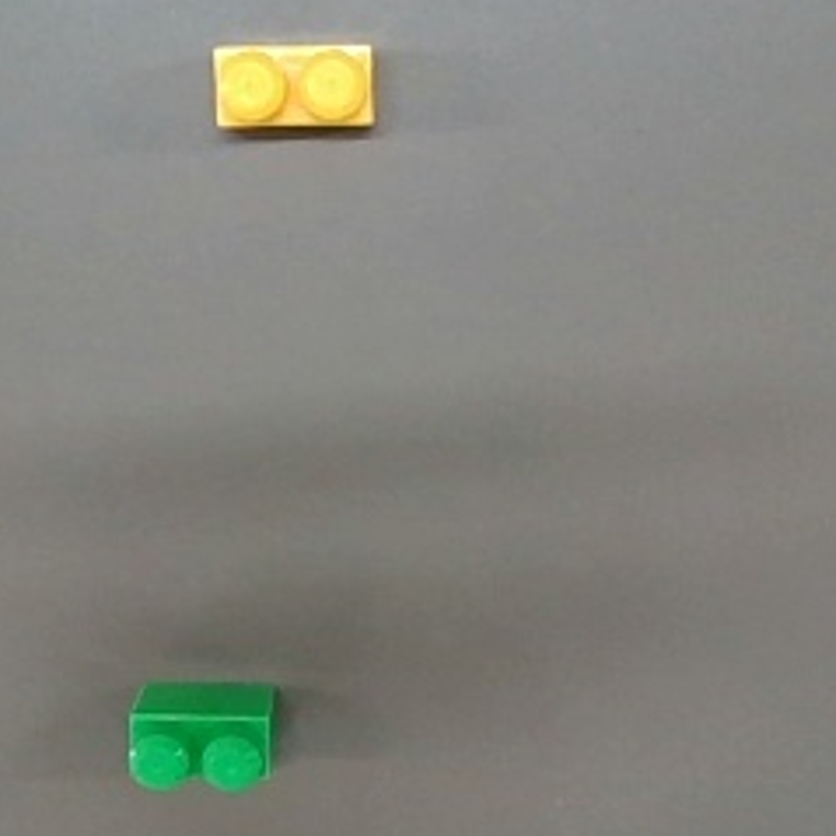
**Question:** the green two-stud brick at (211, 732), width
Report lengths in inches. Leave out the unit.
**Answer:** 1.8

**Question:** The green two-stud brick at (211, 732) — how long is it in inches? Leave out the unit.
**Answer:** 2.5

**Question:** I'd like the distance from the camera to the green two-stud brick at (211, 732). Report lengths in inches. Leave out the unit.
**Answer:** 23.7

